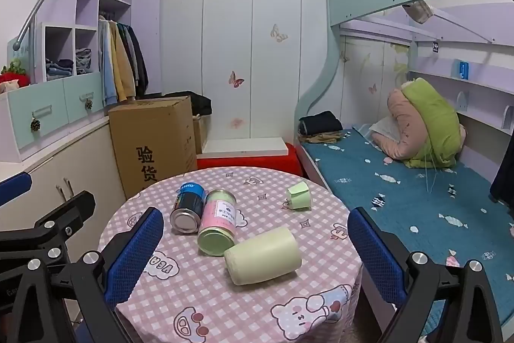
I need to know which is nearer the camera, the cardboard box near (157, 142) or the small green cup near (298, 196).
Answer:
Should be the small green cup.
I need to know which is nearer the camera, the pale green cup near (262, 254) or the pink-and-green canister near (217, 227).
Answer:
Should be the pale green cup.
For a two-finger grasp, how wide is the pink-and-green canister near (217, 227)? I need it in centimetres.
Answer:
Around 6.3 centimetres across.
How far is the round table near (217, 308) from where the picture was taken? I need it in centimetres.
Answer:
The camera is 27.7 centimetres from the round table near (217, 308).
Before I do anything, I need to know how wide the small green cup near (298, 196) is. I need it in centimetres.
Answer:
Around 5.2 centimetres, I'd say.
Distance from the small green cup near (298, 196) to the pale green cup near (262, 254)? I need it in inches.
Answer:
Looks like 8.3 inches.
